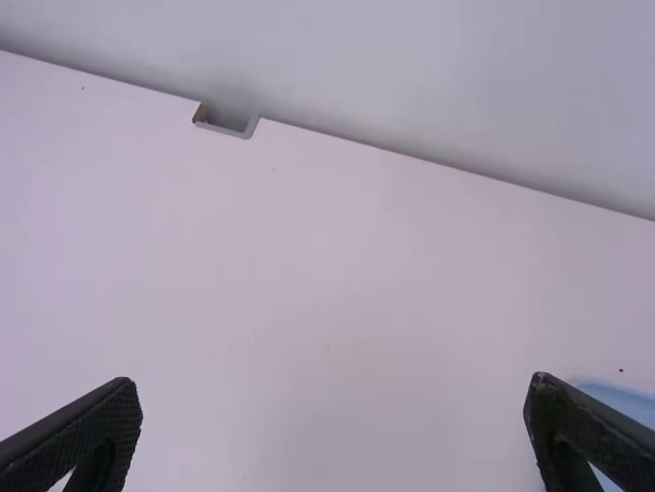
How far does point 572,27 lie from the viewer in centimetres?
28.7

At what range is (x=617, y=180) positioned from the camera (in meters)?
0.40

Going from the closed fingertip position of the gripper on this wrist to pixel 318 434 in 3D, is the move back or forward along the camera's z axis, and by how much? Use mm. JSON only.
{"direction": "forward", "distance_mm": 208}

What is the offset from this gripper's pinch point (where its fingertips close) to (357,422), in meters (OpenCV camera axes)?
(0.022, 0.097, 0.213)

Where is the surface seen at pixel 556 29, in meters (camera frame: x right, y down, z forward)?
(0.167, -0.162, 0.291)

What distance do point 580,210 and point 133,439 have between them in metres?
0.44

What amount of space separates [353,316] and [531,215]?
8.23 inches

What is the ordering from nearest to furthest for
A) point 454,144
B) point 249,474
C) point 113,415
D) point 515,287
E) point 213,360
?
1. point 113,415
2. point 249,474
3. point 213,360
4. point 515,287
5. point 454,144

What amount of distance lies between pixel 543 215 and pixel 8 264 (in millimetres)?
493

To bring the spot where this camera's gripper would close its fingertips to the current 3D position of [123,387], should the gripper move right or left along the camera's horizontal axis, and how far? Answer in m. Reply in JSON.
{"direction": "left", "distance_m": 0.047}

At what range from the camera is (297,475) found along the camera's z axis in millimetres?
291

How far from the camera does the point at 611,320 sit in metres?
0.36

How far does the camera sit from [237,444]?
0.30m

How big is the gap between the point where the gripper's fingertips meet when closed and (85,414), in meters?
0.05

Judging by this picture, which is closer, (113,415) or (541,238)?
(113,415)

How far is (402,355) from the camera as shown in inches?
13.06

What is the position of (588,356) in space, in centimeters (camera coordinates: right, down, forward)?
(22.4, 9.1, 34.2)

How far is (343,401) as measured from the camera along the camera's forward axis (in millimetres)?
313

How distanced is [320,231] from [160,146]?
0.18 meters

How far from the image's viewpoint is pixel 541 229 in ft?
1.28

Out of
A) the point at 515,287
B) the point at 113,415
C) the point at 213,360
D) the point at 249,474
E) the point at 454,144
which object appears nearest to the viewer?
the point at 113,415

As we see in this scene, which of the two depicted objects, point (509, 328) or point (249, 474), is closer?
point (249, 474)

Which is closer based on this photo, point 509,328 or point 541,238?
point 509,328

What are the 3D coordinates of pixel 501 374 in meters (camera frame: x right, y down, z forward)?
(0.144, 0.102, 0.331)

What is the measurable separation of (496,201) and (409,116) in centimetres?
12.2

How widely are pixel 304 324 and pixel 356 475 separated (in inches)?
4.69

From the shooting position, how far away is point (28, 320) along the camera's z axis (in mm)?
321
